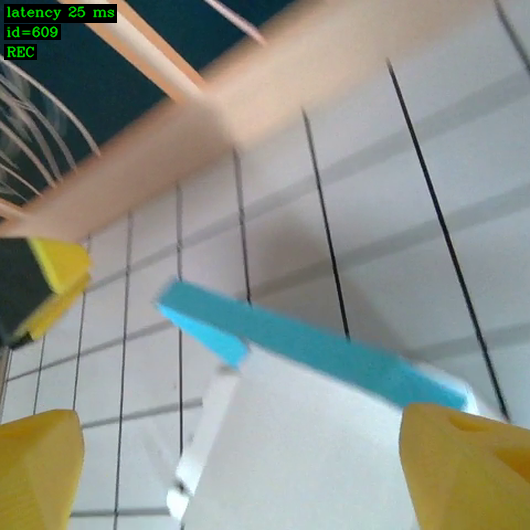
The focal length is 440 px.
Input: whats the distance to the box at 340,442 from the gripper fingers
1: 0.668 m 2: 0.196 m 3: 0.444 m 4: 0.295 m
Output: 4
